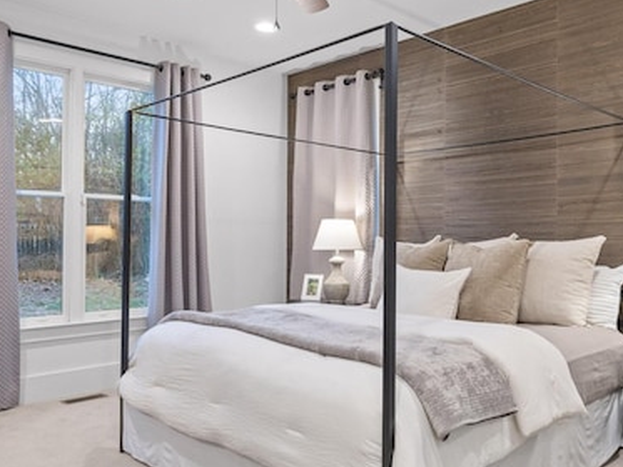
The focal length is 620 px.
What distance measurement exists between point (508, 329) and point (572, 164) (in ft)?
4.61

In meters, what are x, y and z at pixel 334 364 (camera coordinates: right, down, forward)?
(0.09, 0.46, 2.15)

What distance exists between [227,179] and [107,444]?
244cm

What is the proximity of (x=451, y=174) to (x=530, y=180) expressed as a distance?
0.62m

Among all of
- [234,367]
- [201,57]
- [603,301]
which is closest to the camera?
[234,367]

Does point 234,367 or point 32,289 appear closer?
point 234,367

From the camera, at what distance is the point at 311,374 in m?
2.13

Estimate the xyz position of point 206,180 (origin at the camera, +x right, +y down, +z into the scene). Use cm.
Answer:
(-82, -42, 511)

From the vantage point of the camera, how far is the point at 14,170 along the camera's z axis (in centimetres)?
419

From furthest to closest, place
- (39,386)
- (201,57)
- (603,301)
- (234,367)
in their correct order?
(201,57) > (39,386) > (603,301) > (234,367)

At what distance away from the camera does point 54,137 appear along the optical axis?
4.55 metres

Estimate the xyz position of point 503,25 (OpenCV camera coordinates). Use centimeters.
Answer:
(123, -134, 385)

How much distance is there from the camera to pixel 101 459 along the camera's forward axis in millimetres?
3164

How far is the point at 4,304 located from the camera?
13.4 feet

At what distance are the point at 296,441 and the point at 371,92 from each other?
10.4ft

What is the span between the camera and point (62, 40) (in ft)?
14.6

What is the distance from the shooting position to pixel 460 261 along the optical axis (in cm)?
338

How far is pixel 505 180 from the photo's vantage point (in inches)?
150

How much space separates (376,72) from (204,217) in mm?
1724

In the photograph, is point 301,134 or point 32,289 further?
point 301,134

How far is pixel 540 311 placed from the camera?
10.2 ft

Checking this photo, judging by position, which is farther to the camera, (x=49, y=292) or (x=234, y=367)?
(x=49, y=292)

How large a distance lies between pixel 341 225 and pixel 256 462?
248cm
